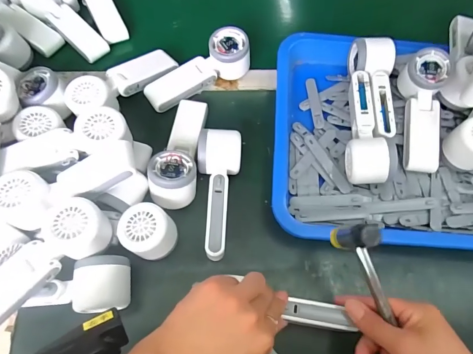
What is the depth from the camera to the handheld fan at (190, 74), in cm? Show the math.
Edges: (155, 110), (247, 37)
Real size across the view ≈ 17.2 cm
Size in pixels = √((247 − 155)² + (110 − 37)²) = 117 px
Focal length ≈ 340 px
Depth = focal length × real size ÷ size in pixels = 340 × 17.2 ÷ 117 = 50.0 cm
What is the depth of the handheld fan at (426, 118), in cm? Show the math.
Edges: (426, 48), (412, 171)
Real size across the view ≈ 17.3 cm
Size in pixels = √((426 − 412)² + (171 − 48)²) = 124 px
Depth = focal length × real size ÷ size in pixels = 340 × 17.3 ÷ 124 = 47.4 cm
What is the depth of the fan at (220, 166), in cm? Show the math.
Edges: (217, 129), (217, 261)
Real size across the view ≈ 16.5 cm
Size in pixels = 261 − 129 = 132 px
Depth = focal length × real size ÷ size in pixels = 340 × 16.5 ÷ 132 = 42.5 cm
